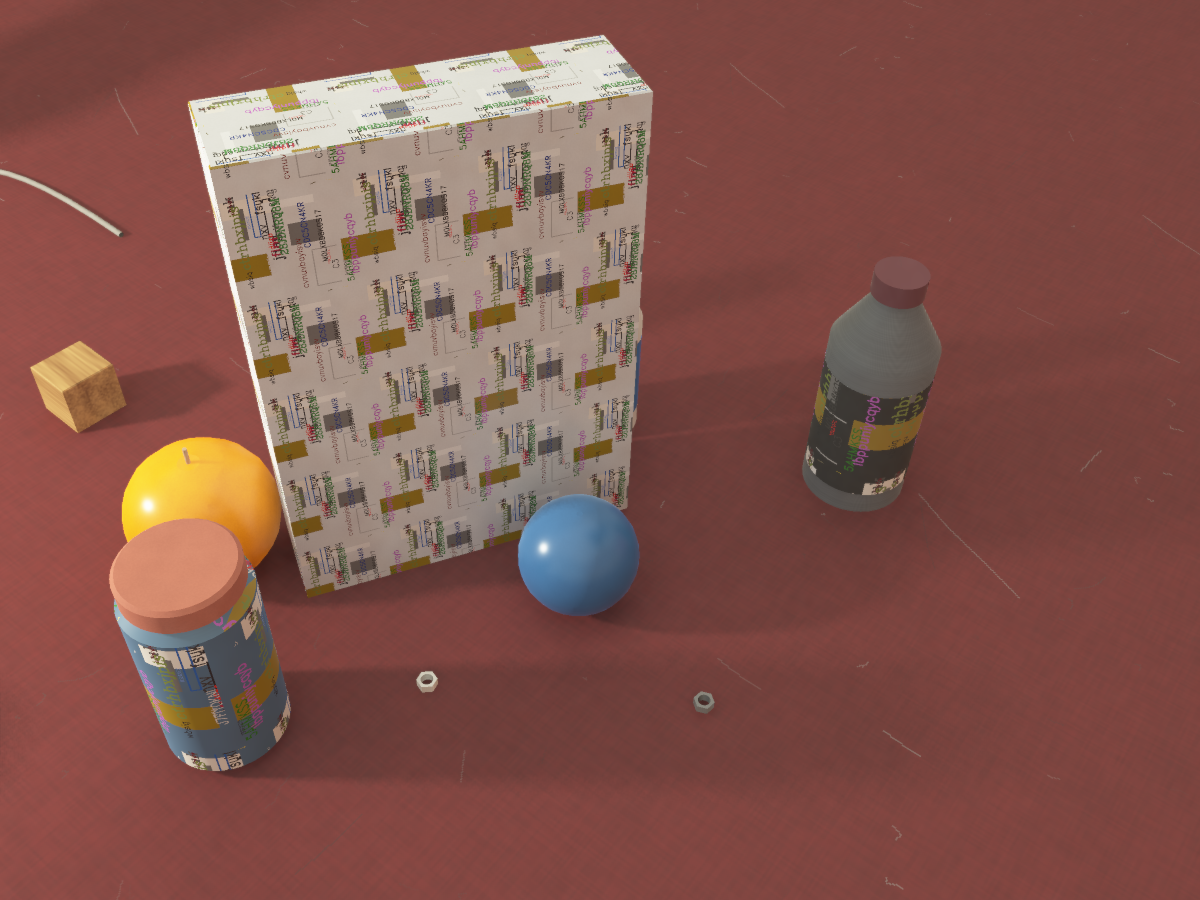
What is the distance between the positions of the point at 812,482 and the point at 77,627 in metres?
0.432

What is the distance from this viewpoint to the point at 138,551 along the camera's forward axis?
534 mm

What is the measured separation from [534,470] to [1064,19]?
88.0 centimetres

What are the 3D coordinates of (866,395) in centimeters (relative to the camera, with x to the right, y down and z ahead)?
(14.9, -3.0, 67.3)

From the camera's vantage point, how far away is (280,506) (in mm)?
678

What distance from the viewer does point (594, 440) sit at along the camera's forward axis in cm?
68.0

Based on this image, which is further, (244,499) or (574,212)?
(244,499)

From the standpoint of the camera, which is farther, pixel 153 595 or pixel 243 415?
pixel 243 415

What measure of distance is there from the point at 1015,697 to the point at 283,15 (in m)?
0.951

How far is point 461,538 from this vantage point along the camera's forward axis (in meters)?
0.693

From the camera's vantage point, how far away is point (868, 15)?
4.029 ft

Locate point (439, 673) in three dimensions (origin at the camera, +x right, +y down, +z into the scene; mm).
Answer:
(-86, 120, 645)

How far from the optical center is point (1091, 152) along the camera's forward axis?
3.435ft

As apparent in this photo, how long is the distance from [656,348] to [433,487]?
9.64 inches

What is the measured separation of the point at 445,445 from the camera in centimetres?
63.8

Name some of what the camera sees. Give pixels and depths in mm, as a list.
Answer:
- block (78, 386): 749 mm
- bottle (873, 391): 670 mm

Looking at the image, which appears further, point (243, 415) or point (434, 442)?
point (243, 415)

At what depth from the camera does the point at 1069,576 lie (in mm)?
704
